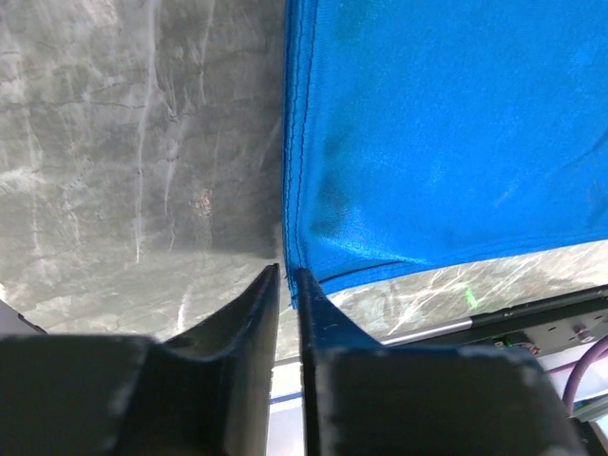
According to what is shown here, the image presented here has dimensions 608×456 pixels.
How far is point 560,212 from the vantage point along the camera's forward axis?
0.177 m

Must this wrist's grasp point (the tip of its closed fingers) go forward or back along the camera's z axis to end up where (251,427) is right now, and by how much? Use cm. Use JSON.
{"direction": "back", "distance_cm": 5.7}

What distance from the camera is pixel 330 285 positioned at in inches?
6.83

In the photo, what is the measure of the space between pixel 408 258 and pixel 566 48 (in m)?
0.097

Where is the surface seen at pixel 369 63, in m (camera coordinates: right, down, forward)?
(0.018, -0.045, 0.100)

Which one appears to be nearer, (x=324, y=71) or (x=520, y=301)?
(x=324, y=71)

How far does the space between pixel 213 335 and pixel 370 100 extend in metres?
0.078

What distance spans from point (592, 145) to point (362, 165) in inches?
3.78

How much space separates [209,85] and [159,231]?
2.32 inches

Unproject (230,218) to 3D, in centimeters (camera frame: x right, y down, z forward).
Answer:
(-2.6, -0.4, 13.5)

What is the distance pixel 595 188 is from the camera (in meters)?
0.167

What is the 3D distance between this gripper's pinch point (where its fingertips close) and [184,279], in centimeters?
4.5

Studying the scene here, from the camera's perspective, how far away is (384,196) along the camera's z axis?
0.142 meters

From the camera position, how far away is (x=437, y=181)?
142 millimetres

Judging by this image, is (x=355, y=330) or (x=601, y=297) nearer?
(x=355, y=330)

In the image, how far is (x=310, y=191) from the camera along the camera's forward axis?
0.426 ft

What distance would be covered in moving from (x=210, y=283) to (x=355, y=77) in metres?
0.106

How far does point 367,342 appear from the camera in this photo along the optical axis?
3.14 inches

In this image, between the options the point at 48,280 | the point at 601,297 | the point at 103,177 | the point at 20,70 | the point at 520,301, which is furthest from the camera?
the point at 601,297

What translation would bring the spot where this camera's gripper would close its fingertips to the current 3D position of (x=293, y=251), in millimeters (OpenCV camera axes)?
(2, -9, 0)

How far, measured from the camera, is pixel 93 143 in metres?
0.102

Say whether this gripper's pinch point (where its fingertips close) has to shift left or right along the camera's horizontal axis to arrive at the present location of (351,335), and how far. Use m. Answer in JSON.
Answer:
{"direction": "right", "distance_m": 0.017}

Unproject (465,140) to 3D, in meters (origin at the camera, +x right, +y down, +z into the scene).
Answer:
(0.057, -0.031, 0.129)

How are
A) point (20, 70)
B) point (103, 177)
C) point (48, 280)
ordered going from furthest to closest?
point (48, 280) > point (103, 177) > point (20, 70)

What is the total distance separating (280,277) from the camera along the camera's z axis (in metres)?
0.172

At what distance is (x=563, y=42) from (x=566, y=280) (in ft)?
0.646
